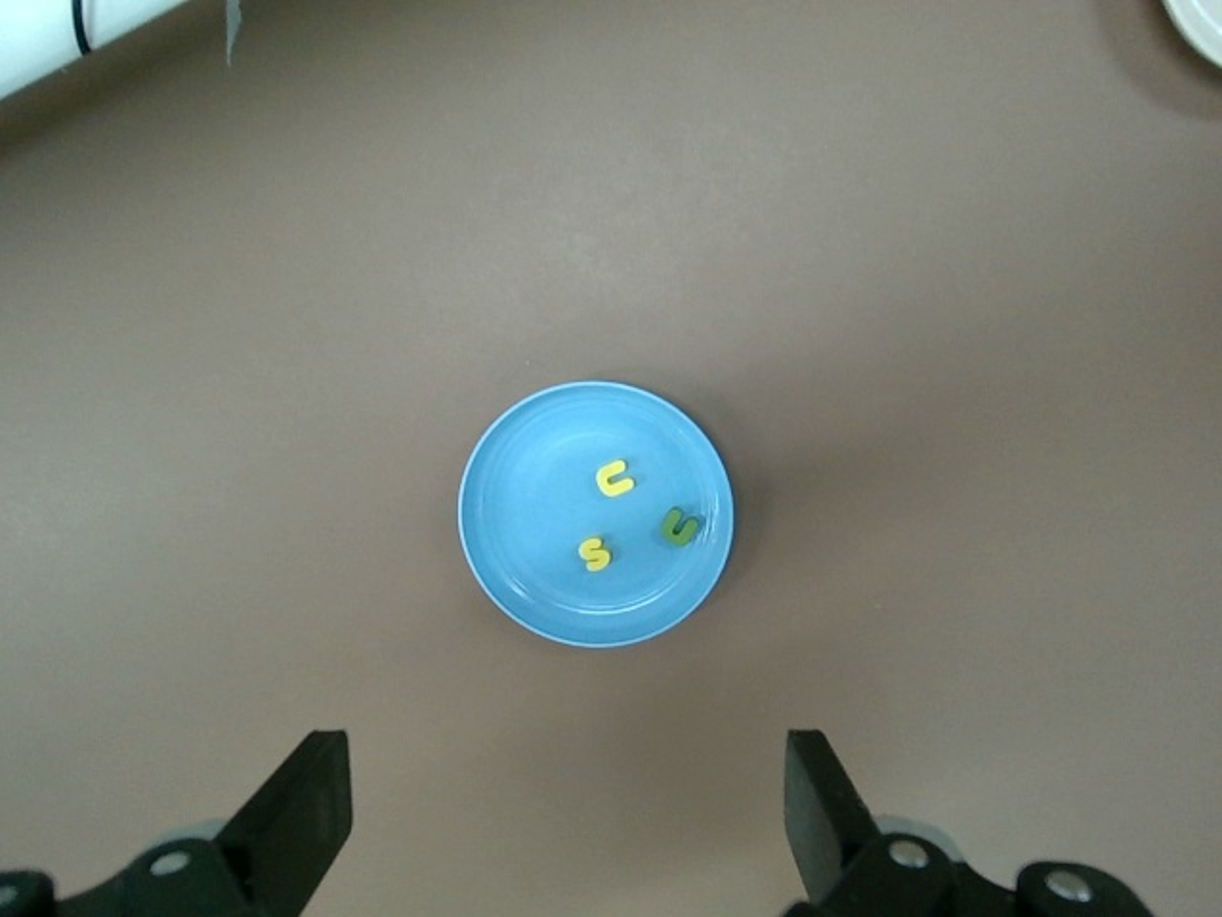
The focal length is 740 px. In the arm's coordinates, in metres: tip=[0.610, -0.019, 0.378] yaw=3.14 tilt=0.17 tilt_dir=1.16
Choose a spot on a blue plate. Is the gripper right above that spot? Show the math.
Blue plate: at (526, 518)
Spot straight below the gripper: (637, 427)
Offset right in the image ≈ -0.084 m
Offset up in the image ≈ -0.067 m
Image right, in the arm's axes = (cos(yaw), sin(yaw)) = (cos(3.14), sin(3.14)) = (-1.000, 0.002)
Image up, in the arm's axes = (-sin(yaw), cos(yaw)) = (-0.002, -1.000)
Move = offset right * image right + offset up * image up = -0.084 * (-1.000, 0.002) + (-0.067) * (-0.002, -1.000) = (0.084, 0.067) m
New position = tip + move = (0.610, -0.019) + (0.084, 0.067) = (0.694, 0.048) m
Distance to move = sqrt(0.084^2 + 0.067^2) = 0.107 m
Lined up (within 0.02 m)? 0.107 >= 0.02, so no
